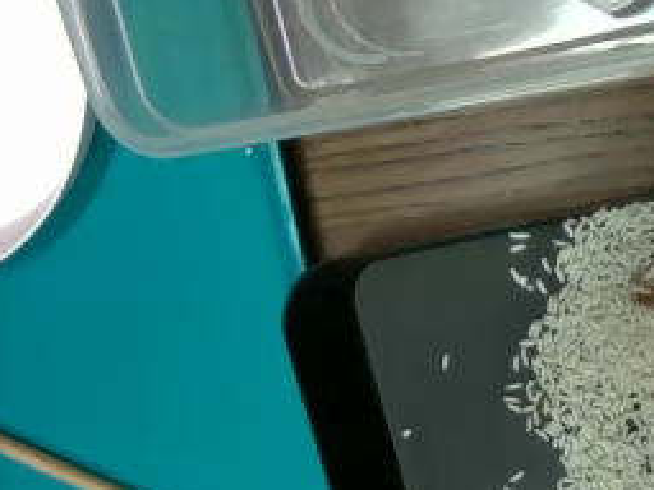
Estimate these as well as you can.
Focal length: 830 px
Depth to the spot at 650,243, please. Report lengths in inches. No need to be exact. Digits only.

11

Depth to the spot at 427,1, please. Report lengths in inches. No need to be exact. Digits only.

11

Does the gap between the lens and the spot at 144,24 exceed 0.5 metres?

No.

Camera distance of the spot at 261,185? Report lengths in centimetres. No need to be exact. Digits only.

32

